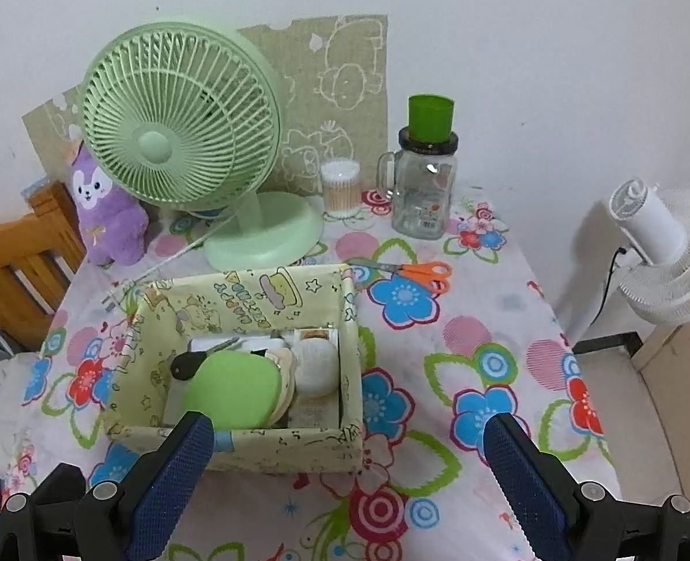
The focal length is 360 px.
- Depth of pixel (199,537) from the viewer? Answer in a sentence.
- The depth of pixel (199,537) is 23.0 centimeters.
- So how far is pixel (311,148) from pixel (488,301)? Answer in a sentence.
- The distance from pixel (311,148) to pixel (488,301) is 34.1 centimeters.
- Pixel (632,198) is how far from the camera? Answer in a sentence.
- The range from the camera to pixel (632,198) is 45.0 centimeters.
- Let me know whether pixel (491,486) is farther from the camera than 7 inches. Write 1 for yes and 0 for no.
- 1
